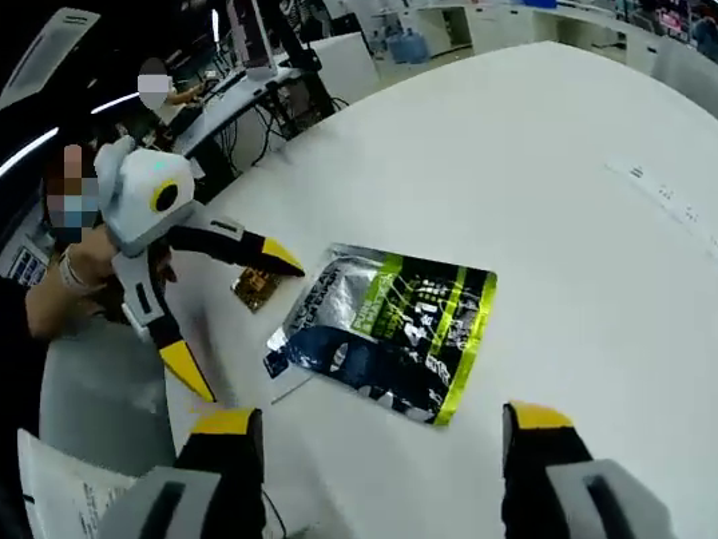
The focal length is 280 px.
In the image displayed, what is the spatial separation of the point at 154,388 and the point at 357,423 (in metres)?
0.29

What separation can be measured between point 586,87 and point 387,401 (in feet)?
1.91

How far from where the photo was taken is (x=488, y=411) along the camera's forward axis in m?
0.14

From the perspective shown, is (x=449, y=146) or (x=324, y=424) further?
(x=449, y=146)

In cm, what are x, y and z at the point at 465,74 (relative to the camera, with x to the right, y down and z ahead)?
(19.9, -39.1, 42.8)

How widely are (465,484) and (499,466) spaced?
0.92 inches

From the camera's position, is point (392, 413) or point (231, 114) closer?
point (392, 413)

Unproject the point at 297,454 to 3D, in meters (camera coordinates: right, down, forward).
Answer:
(-0.049, 0.135, 0.172)

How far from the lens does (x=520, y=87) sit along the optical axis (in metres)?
0.34

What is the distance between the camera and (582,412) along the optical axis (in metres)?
0.12

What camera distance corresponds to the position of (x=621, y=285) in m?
0.14

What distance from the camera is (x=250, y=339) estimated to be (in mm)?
251

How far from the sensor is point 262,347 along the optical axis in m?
0.24

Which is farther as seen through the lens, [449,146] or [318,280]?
[449,146]

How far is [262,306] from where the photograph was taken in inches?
10.51

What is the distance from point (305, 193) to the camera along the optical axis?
1.150ft

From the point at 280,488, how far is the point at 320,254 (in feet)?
0.70

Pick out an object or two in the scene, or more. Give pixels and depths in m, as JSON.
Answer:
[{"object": "flat foil pouch", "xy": [393, 314], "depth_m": 0.206}]
